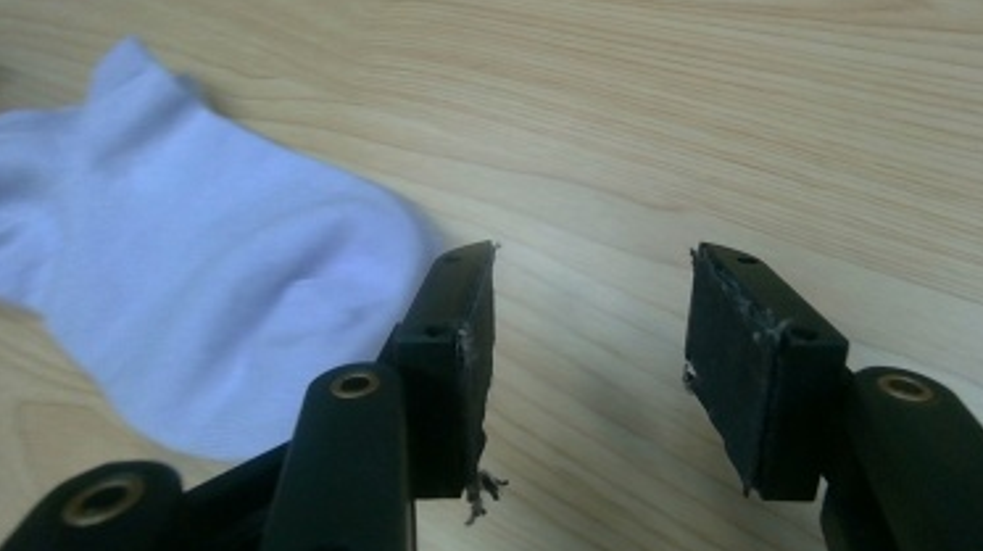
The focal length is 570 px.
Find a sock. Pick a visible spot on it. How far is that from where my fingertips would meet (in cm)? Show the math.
Where the fingertips would meet: at (581, 309), depth: about 11.2 cm
Sock: at (177, 278), depth: about 16.7 cm
Forward = object depth - fingertip depth = 16.7 - 11.2 = 5.5 cm
Right of the fingertips: about -11.4 cm
Down from the fingertips: about -0.5 cm
Distance = sqrt(forward^2 + right^2 + down^2) = sqrt(5.5^2 + (-11.4)^2 + (-0.5)^2) = 12.7 cm
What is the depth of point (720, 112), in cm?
16.6
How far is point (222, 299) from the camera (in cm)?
15.8
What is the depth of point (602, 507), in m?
0.123
